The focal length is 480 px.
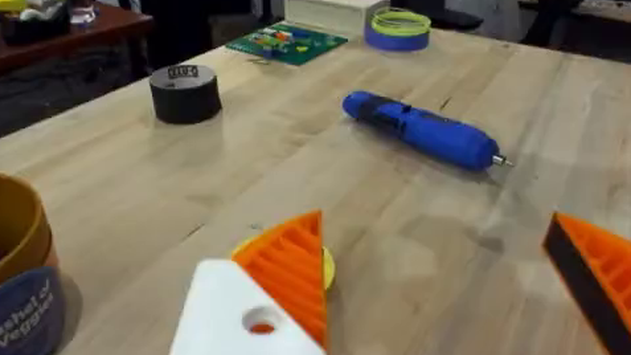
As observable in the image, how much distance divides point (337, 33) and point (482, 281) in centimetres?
66.9

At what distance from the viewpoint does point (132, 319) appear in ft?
1.18

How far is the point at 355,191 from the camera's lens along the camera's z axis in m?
0.51

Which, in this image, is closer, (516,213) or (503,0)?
(516,213)

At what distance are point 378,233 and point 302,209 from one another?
8.0 centimetres

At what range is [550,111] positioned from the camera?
67.4 cm

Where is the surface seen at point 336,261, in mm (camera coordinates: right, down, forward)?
(18, 73, 414)

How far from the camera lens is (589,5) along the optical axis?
158.3cm

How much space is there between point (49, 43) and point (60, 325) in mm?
1079

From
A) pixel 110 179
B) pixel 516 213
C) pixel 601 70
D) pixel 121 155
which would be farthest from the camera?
pixel 601 70

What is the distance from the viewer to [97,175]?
52.4cm

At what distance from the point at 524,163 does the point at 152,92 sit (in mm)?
463

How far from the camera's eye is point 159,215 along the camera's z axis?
46.6 centimetres

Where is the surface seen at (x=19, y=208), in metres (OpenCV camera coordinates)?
(-0.212, 0.023, 0.347)

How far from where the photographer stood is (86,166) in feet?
1.77

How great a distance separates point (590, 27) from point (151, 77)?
60.48 inches

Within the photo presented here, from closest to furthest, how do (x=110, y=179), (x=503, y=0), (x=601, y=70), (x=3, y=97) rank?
(x=110, y=179) < (x=601, y=70) < (x=503, y=0) < (x=3, y=97)

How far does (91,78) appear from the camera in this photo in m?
3.10

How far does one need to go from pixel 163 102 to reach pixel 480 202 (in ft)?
1.31

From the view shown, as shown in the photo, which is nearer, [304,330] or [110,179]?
[304,330]

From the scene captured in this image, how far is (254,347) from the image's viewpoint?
124mm

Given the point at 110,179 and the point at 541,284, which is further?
the point at 110,179

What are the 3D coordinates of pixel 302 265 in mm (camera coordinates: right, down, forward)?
(-5, 30, 164)
